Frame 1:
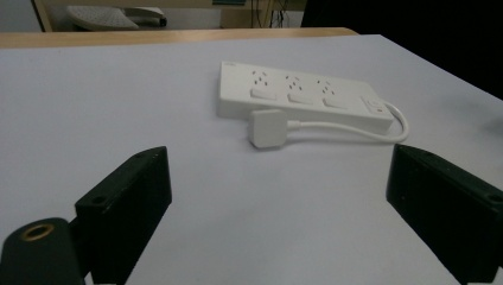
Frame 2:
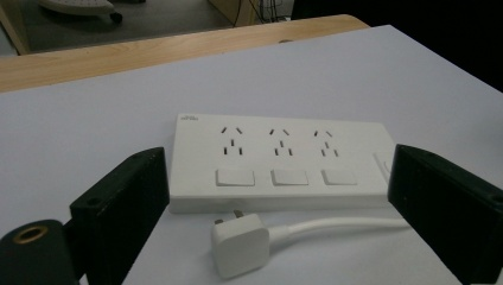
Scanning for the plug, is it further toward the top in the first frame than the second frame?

Yes.

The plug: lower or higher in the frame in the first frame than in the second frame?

Higher.

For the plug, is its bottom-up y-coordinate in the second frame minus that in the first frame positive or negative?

Negative.

